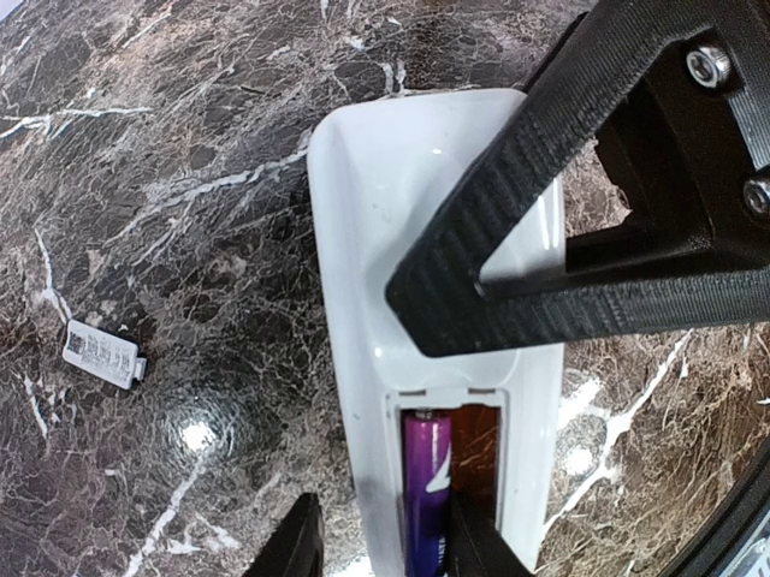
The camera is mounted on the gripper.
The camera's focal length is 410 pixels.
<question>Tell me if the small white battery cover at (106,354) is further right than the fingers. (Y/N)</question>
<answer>N</answer>
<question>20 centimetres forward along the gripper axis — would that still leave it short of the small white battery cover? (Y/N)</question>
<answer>N</answer>
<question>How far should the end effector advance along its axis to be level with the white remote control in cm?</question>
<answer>0.8 centimetres</answer>
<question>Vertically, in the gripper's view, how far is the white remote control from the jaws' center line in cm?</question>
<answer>up by 7.4 centimetres</answer>
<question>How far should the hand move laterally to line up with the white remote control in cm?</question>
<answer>right by 0.4 centimetres</answer>
